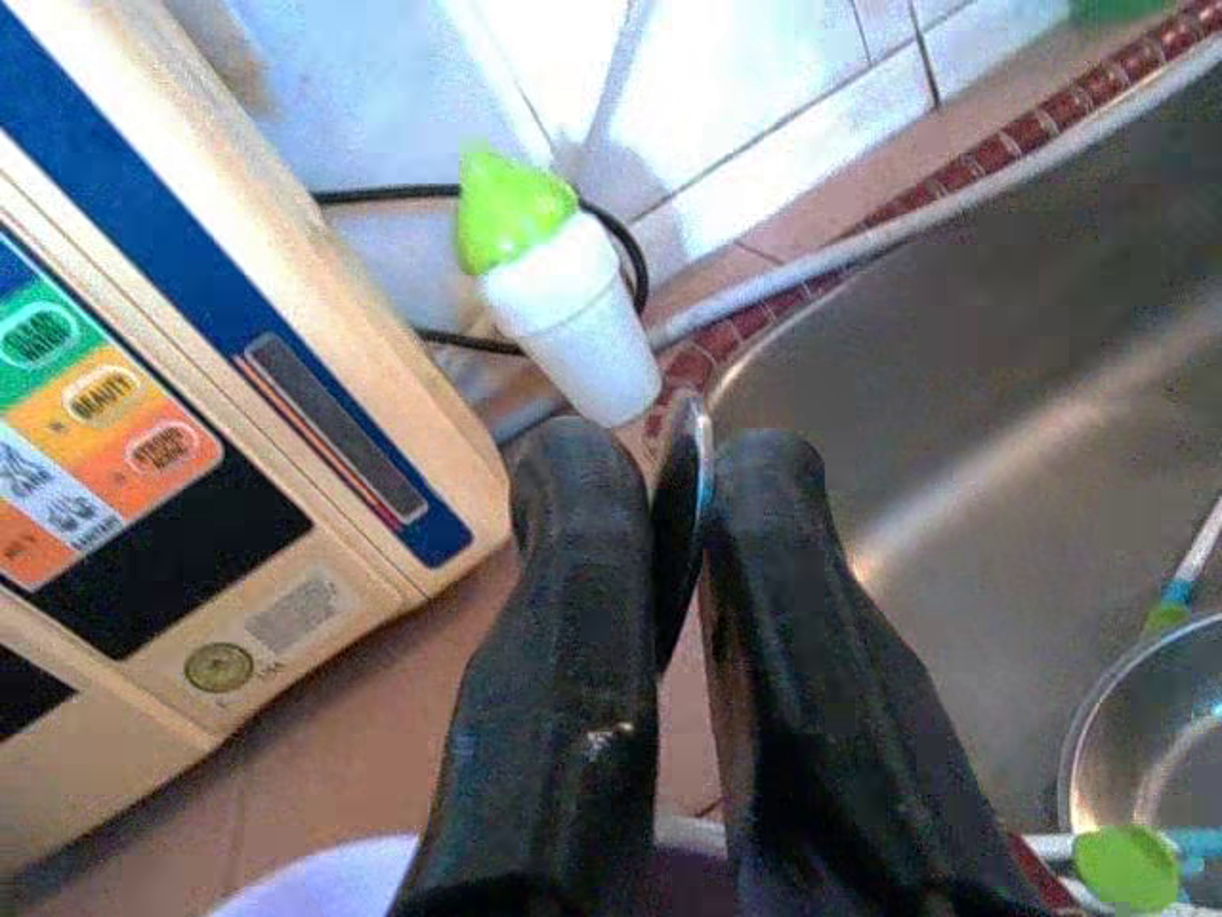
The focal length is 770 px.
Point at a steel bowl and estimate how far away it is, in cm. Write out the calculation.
Location: (1142, 746)
Endpoints: (1139, 644), (1139, 822)
Size in pixels = 822 - 644 = 178 px
Physical size ≈ 6.1 cm
Distance = focal length * physical size / size in pixels = 770 * 6.1 / 178 = 26.4 cm
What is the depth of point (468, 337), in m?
0.372
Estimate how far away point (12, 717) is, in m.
0.222
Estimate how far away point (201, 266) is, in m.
0.190
